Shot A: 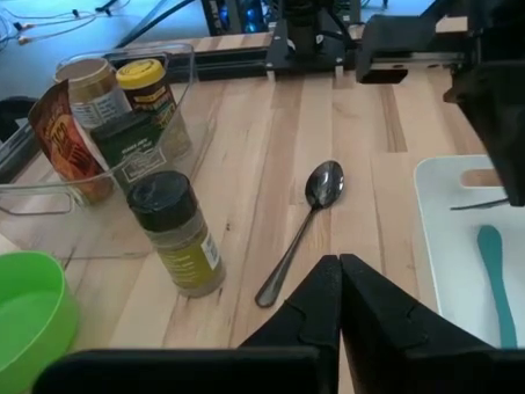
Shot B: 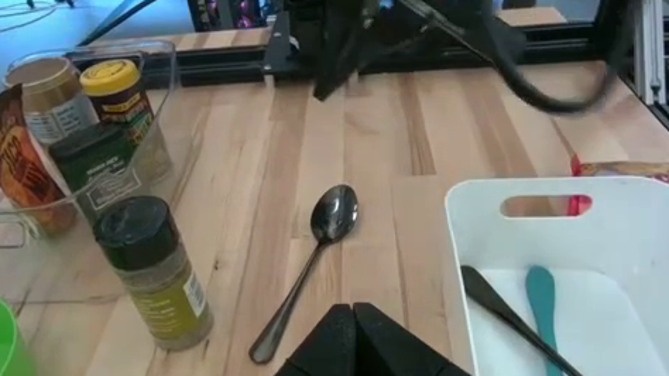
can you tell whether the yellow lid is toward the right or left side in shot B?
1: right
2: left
2

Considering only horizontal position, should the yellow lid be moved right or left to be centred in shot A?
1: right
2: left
1

